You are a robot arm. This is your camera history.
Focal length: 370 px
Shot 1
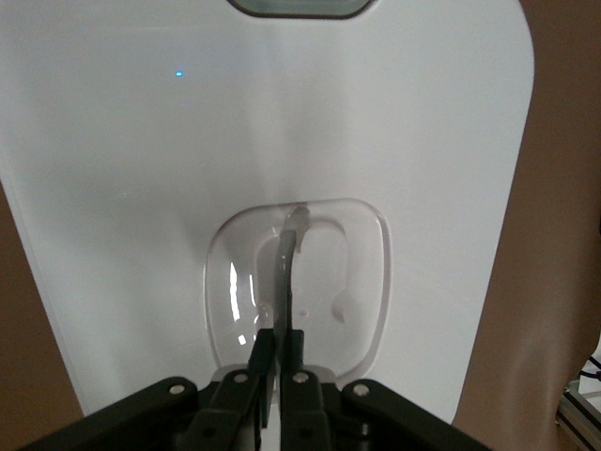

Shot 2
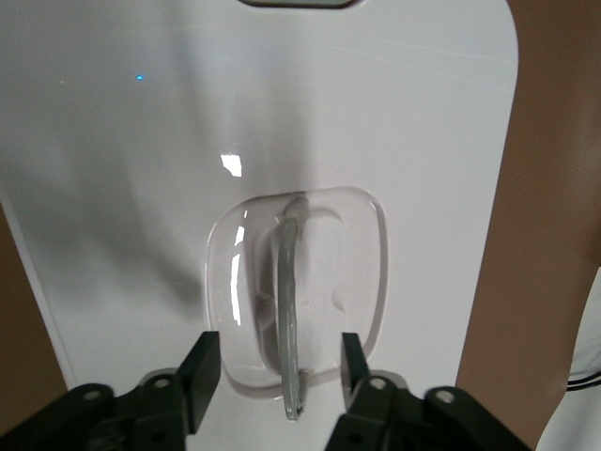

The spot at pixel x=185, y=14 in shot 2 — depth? approx. 17.1 cm
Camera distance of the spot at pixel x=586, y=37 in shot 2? approx. 34.3 cm
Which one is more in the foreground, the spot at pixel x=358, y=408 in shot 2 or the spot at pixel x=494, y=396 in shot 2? the spot at pixel x=358, y=408 in shot 2
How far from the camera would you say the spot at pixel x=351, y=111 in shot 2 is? approx. 23.3 cm
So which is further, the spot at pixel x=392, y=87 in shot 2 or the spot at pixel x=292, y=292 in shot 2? the spot at pixel x=392, y=87 in shot 2
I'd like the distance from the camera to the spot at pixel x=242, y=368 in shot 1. approx. 12.5 cm
